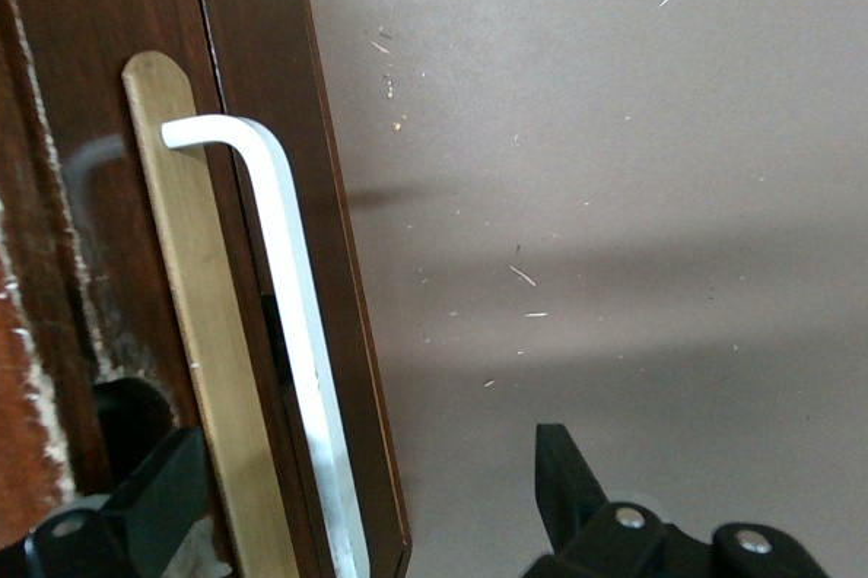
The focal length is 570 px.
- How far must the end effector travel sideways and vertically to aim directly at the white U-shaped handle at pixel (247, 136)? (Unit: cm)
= left 3.3; up 8.9
